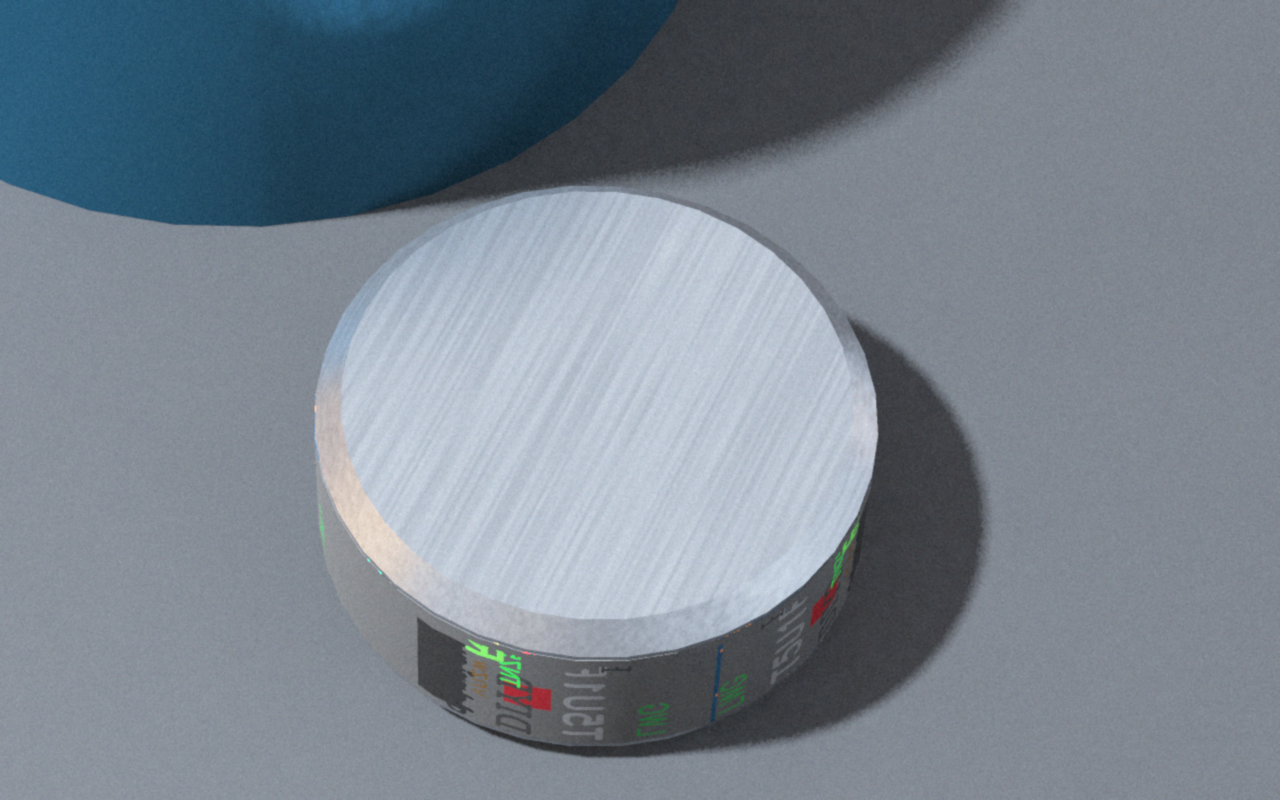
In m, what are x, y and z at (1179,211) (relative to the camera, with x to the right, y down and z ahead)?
(0.090, -0.031, 0.698)

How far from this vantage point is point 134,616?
25.52 inches

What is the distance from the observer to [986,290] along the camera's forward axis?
2.258ft

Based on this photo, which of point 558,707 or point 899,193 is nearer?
point 558,707

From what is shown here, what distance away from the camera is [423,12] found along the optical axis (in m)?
0.651

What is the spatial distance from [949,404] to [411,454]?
98mm

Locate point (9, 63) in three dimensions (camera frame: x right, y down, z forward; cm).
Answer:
(-9.9, -5.3, 66.2)

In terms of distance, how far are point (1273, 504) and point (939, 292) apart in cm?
6.5

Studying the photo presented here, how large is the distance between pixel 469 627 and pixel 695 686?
36 mm

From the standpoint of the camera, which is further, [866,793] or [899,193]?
[899,193]

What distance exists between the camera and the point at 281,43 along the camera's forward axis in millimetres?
648

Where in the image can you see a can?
(593, 464)

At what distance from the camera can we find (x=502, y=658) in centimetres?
61.6

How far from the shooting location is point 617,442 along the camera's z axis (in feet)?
2.058

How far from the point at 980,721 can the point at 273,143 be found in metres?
0.145

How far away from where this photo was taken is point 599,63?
27.48 inches

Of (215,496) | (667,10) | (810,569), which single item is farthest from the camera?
(667,10)

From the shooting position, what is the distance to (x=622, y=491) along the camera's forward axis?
62.3 centimetres
